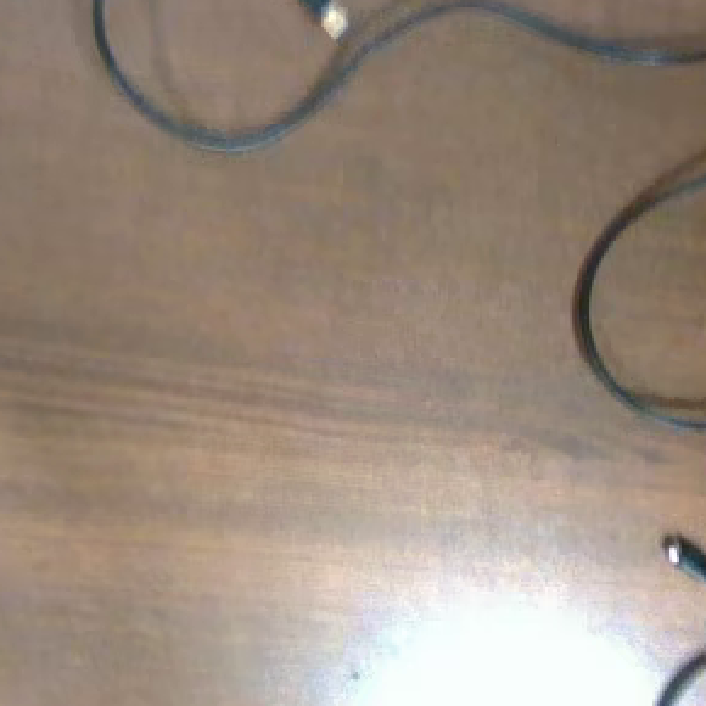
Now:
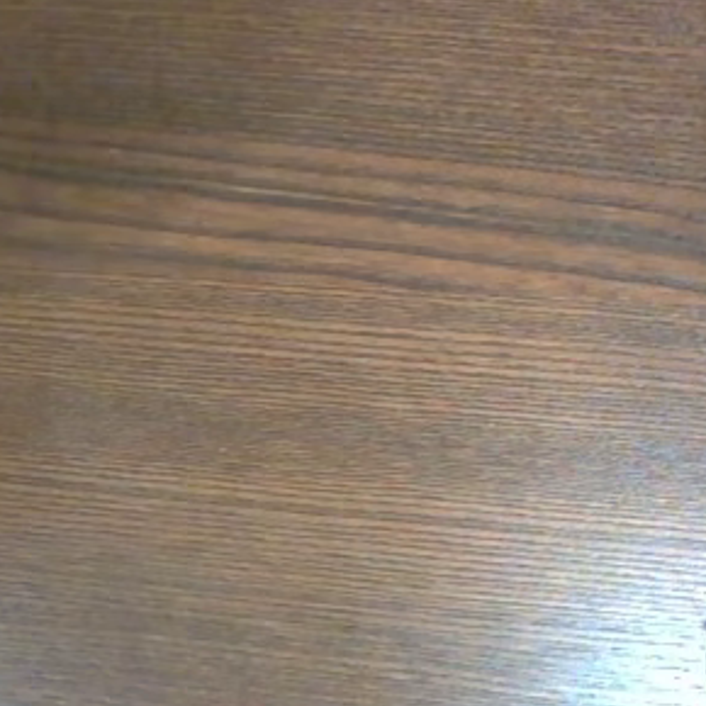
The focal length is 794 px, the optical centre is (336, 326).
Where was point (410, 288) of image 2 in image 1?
[168, 425]
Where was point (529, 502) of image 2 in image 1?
[227, 537]
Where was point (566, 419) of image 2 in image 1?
[246, 494]
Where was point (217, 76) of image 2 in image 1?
[71, 312]
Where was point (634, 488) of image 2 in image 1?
[280, 529]
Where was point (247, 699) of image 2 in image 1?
[71, 649]
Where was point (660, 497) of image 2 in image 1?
[294, 534]
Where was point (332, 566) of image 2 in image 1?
[121, 573]
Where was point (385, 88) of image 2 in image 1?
[160, 323]
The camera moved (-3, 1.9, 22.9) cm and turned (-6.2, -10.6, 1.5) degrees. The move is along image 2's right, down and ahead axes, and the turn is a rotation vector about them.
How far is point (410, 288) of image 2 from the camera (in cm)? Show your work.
In image 1: (168, 425)
Lens distortion: small
Without the rotation = (168, 425) rotated by (6.2, 10.6, -1.5) degrees = (320, 340)
Parallax in x = 320 - 410 = -90 px
Pixels from centre = 320 - 336 = -16 px
Depth = (focal length · move right - pixels from centre · move ahead) / parallax = (794 · (-3) - (-16) · 22.9) / (-90) = (-2382 - (-366.4)) / (-90) = -2015.6 / (-90) = 22.4 cm
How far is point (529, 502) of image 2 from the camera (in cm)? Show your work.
In image 1: (227, 537)
Lens distortion: small
Without the rotation = (227, 537) rotated by (6.2, 10.6, -1.5) degrees = (380, 447)
Parallax in x = 380 - 529 = -149 px
Pixels from centre = 380 - 336 = 44 px
Depth = (focal length · move right - pixels from centre · move ahead) / parallax = (794 · (-3) - 44 · 22.9) / (-149) = (-2382 - 1007.6) / (-149) = -3389.6 / (-149) = 22.7 cm
